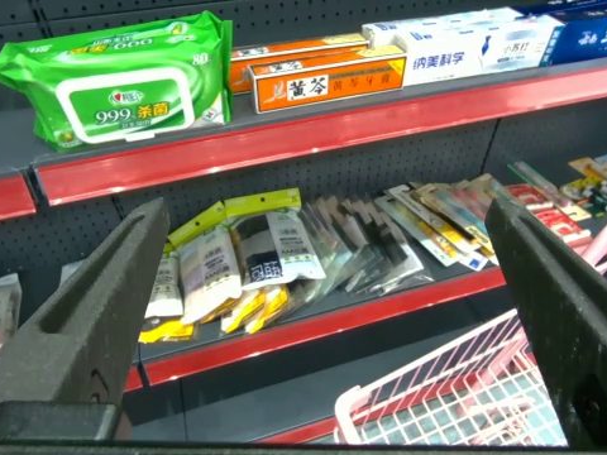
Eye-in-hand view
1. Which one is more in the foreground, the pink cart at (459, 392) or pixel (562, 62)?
pixel (562, 62)
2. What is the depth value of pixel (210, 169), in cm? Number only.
44.9
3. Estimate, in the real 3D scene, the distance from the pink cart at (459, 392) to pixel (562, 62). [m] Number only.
0.791
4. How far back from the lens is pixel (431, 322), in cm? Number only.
113.7
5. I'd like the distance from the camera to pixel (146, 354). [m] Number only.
0.698
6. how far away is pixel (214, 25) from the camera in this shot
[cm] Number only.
39.9
